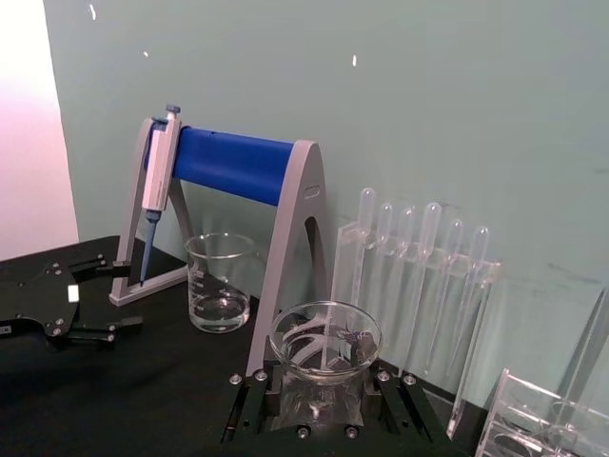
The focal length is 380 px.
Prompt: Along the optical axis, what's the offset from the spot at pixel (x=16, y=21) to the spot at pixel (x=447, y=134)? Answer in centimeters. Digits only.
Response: -43.7

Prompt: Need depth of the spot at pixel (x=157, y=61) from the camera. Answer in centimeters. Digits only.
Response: 64.1

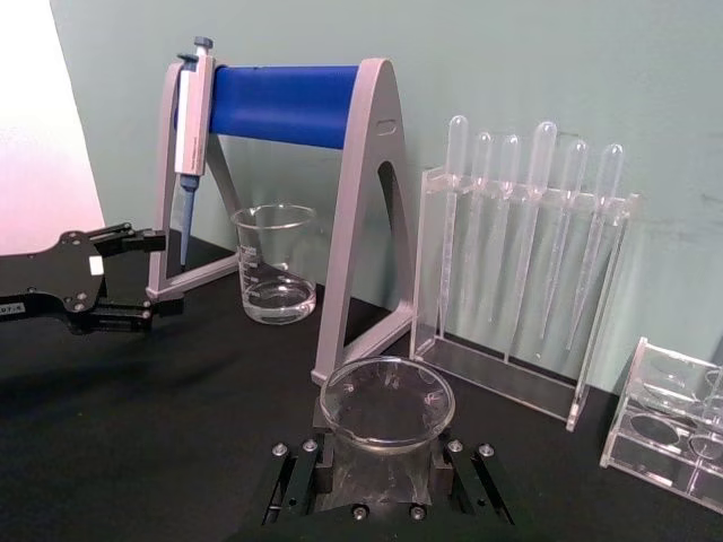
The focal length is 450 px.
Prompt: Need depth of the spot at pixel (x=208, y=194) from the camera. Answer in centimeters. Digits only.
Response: 69.6

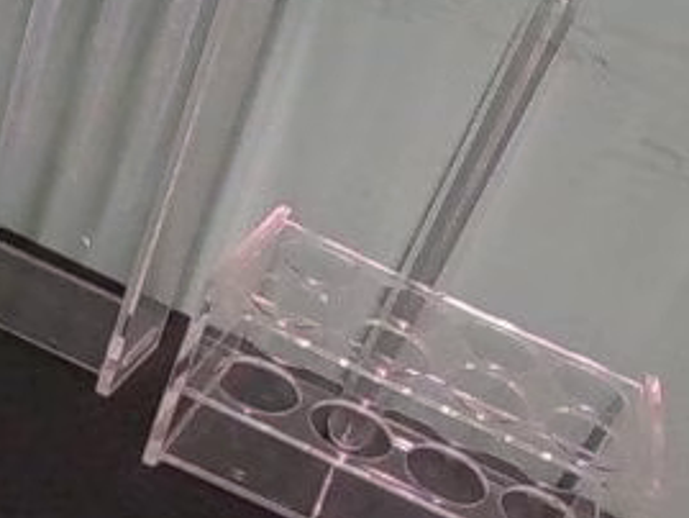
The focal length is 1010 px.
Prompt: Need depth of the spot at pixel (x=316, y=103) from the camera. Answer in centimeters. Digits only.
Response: 38.2

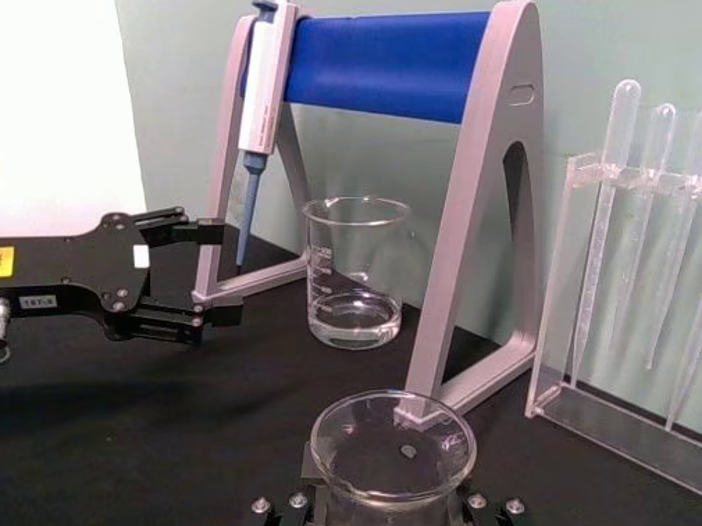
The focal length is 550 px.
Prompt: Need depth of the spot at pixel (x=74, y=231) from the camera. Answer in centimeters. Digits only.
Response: 100.5

